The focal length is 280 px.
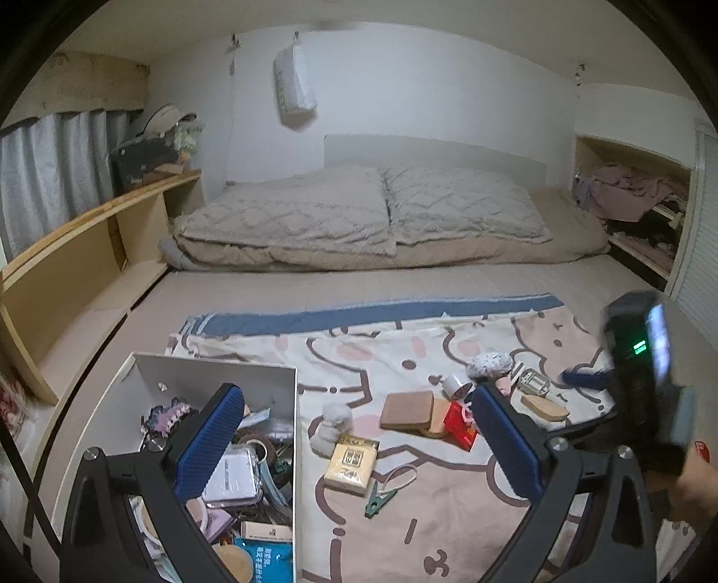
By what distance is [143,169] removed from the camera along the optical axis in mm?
710

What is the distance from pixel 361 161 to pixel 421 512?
113.9cm

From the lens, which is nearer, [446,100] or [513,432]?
[513,432]

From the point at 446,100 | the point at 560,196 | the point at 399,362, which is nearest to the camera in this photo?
the point at 399,362

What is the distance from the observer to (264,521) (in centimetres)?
20.9

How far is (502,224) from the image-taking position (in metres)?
0.853

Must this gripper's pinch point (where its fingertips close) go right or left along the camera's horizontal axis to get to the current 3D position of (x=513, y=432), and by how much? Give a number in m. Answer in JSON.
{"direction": "right", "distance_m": 0.050}

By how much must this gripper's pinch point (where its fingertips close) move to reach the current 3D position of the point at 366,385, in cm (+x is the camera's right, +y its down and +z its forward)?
(1.5, 9.1, 30.2)

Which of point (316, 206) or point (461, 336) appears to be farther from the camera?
point (316, 206)

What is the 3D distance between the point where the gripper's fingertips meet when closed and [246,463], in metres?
0.213

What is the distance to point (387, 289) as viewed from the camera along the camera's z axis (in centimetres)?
71.9

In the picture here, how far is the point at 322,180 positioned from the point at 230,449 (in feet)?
2.961

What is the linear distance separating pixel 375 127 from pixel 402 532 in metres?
1.221

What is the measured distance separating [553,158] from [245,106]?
4.962ft

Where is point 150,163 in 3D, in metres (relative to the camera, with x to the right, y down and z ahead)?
(-0.768, -0.540, 0.704)

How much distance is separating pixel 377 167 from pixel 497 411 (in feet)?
3.613

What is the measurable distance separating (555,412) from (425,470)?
241 mm

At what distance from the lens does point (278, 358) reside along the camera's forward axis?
0.464 m

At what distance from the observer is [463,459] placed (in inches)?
12.19

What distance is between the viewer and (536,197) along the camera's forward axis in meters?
1.071

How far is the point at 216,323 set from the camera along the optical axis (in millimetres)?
542

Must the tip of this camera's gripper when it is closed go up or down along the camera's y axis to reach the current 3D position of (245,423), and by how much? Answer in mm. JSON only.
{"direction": "down", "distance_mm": 104}

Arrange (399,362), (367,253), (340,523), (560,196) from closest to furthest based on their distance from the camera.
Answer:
(340,523) → (399,362) → (367,253) → (560,196)

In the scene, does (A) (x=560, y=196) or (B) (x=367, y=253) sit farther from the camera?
(A) (x=560, y=196)

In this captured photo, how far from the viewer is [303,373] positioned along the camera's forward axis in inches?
17.79

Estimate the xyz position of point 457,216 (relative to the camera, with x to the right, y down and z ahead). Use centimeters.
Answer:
(33.1, -30.2, 83.8)

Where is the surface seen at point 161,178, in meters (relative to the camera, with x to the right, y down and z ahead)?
(-0.720, -0.478, 0.746)
